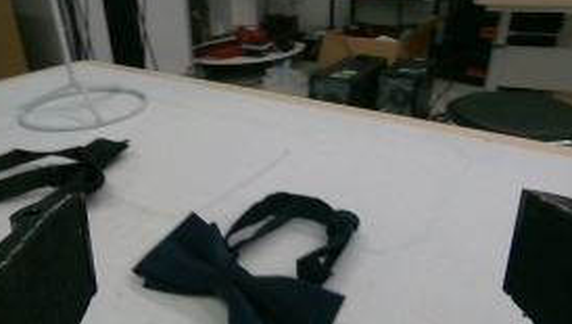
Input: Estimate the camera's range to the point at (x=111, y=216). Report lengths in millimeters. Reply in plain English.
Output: From the lens, the point at (x=111, y=216) is about 293 mm away.
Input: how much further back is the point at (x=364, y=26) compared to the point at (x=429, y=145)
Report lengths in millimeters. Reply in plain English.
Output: The additional distance from the camera to the point at (x=364, y=26), beyond the point at (x=429, y=145), is 2513 mm.
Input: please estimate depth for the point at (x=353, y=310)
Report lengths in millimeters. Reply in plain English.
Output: The distance from the camera to the point at (x=353, y=310) is 217 mm.
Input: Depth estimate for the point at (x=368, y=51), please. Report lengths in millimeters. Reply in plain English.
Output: Looking through the camera, the point at (x=368, y=51) is about 2530 mm away.
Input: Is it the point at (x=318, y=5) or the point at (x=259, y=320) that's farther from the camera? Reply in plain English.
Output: Given the point at (x=318, y=5) and the point at (x=259, y=320), the farther one from the lens is the point at (x=318, y=5).
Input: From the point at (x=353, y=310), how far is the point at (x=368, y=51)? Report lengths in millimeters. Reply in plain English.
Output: The real-world distance between the point at (x=353, y=310) and the point at (x=368, y=51) is approximately 2440 mm.
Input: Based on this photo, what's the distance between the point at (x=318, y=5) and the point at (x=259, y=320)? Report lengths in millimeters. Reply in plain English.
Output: A string stretched from the point at (x=318, y=5) to the point at (x=259, y=320) would measure 3356 mm.
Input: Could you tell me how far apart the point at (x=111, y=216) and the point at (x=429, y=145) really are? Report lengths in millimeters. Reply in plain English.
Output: The segment joining the point at (x=111, y=216) and the point at (x=429, y=145) has a length of 261 mm.
